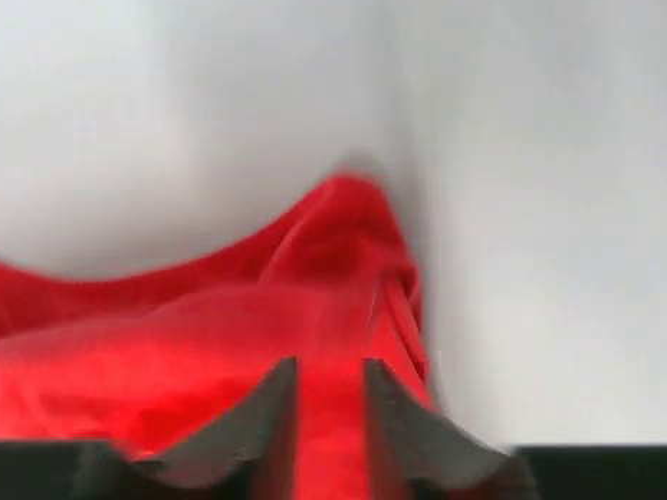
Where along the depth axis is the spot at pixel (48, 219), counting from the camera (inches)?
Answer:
13.4 in or so.
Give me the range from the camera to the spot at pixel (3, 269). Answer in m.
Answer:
Depth: 0.349 m.
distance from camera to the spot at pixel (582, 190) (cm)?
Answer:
Depth: 23.5 cm.
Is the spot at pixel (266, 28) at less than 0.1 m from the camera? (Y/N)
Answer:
N
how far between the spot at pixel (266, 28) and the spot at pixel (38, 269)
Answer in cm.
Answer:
Looks like 21.1 cm.
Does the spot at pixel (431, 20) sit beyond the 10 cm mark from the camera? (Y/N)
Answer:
Y
